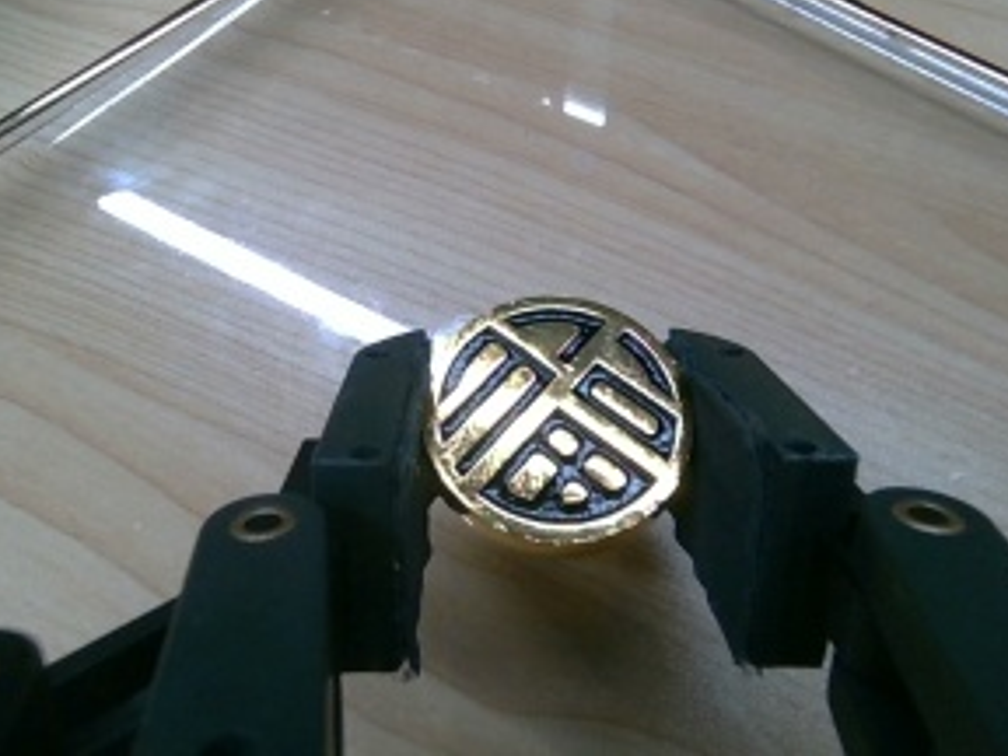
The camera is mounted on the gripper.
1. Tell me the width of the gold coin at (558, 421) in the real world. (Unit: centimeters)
Approximately 2.9 centimeters
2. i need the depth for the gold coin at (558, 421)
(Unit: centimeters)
Approximately 8.7 centimeters
